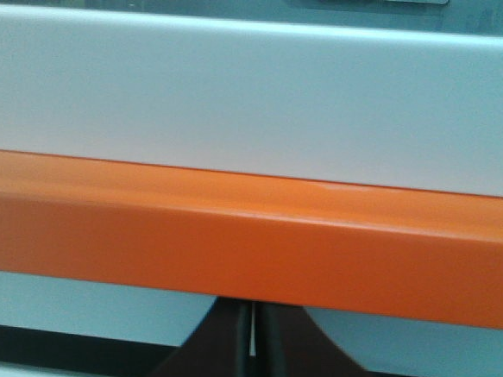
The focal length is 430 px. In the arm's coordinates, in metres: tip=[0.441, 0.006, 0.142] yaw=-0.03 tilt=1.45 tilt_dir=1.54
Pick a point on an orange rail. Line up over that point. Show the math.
Orange rail: at (252, 242)
Going straight down, the gripper lands at: (253, 298)
Gap right in the image ≈ -0.002 m
Gap up in the image ≈ -0.006 m (measured in the arm's xy plane; from this camera angle, the point appears above the landing spot)
Image right, in the arm's axes = (cos(yaw), sin(yaw)) = (cos(-0.03), sin(-0.03)) = (1.000, -0.030)
Image up, in the arm's axes = (-sin(yaw), cos(yaw)) = (0.030, 1.000)
Move = gap right * image right + gap up * image up = -0.002 * (1.000, -0.030) + (-0.006) * (0.030, 1.000) = (-0.002, -0.006) m
Goal = tip + move = (0.441, 0.006) + (-0.002, -0.006) = (0.439, 0.000) m
Distance to move = sqrt((-0.002)^2 + (-0.006)^2) = 0.006 m
Lined up before moving (within 0.02 m)? 0.006 < 0.02, so yes
